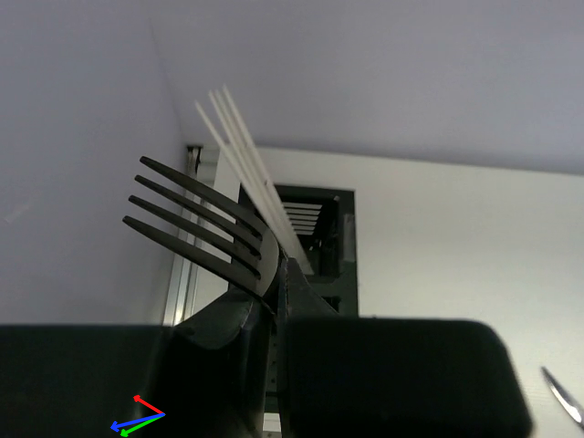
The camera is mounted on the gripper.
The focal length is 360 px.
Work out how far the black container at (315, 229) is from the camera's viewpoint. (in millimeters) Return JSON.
{"answer_mm": 376}
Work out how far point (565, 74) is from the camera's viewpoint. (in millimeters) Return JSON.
{"answer_mm": 371}
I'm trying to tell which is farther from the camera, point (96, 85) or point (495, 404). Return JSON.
{"answer": "point (96, 85)"}
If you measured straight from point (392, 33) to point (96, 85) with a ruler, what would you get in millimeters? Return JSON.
{"answer_mm": 266}
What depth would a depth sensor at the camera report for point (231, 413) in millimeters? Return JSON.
{"answer_mm": 73}
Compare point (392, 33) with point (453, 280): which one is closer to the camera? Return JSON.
{"answer": "point (392, 33)"}
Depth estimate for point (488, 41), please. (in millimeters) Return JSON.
{"answer_mm": 341}
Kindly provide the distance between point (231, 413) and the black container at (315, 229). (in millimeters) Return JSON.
{"answer_mm": 307}
